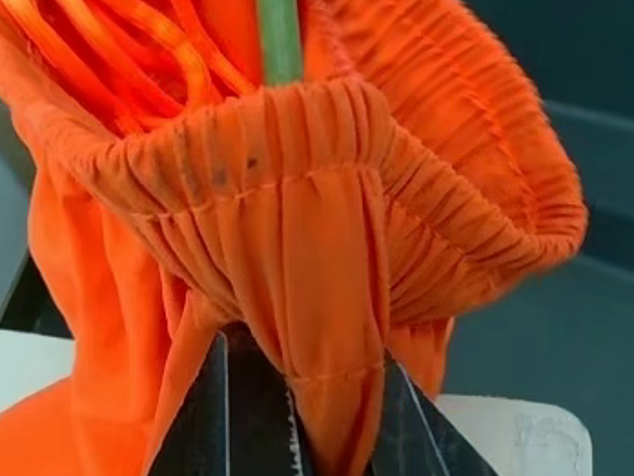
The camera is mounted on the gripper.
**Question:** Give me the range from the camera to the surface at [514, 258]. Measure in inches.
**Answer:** 3.6

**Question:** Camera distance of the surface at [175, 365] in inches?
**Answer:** 3.7

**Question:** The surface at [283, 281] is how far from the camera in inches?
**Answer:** 2.6

